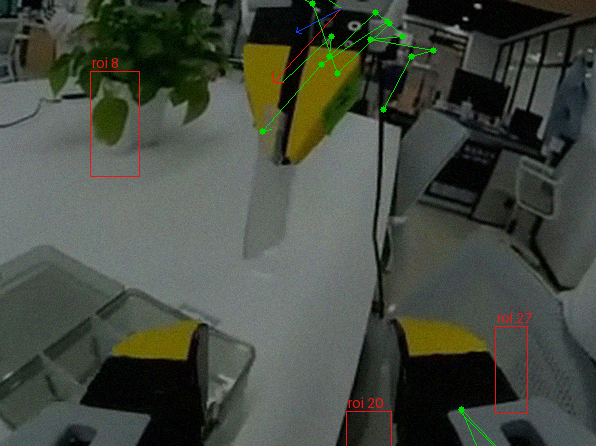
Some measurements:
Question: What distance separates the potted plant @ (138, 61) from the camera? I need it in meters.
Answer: Close to 0.58 metres.

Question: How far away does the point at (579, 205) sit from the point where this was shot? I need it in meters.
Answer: 1.97 metres.

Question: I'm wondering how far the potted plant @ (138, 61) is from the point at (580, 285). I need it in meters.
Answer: 0.69 metres

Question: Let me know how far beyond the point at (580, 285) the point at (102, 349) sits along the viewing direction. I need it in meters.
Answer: I'd say 0.08 metres.

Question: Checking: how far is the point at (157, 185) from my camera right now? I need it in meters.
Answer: Approximately 0.57 metres.

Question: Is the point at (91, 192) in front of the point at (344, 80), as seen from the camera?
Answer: nope

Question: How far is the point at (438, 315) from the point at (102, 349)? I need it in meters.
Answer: My estimate is 0.28 metres.

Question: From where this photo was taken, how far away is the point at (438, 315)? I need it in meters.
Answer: Its depth is about 0.31 metres.

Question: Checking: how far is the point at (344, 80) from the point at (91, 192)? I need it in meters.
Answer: Roughly 0.48 metres.

